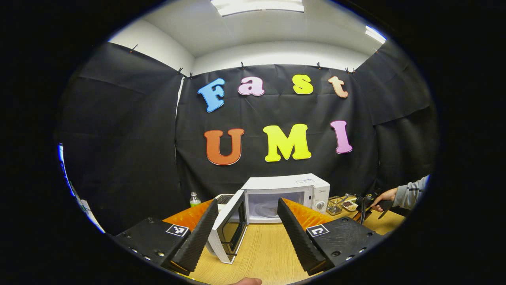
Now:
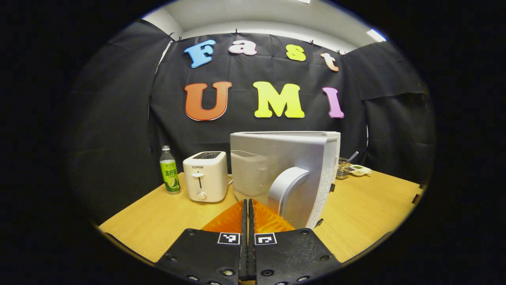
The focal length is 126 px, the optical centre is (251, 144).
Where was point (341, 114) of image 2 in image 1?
[349, 149]
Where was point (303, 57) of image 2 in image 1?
[310, 89]
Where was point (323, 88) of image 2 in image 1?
[331, 123]
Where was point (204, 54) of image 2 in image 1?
[217, 96]
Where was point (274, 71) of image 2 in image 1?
[282, 112]
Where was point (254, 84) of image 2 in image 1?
[264, 129]
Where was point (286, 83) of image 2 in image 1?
[294, 124]
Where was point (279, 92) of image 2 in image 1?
[287, 135]
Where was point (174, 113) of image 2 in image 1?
[197, 157]
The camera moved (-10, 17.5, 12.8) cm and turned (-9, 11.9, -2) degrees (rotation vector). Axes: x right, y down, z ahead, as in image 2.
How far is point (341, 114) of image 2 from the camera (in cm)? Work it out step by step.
In image 1: (349, 149)
Lens distortion: too large to triangulate
Depth by eye ≈ 75.6 cm
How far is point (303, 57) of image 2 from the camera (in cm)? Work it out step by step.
In image 1: (310, 89)
Lens distortion: too large to triangulate
Depth by eye ≈ 74.6 cm
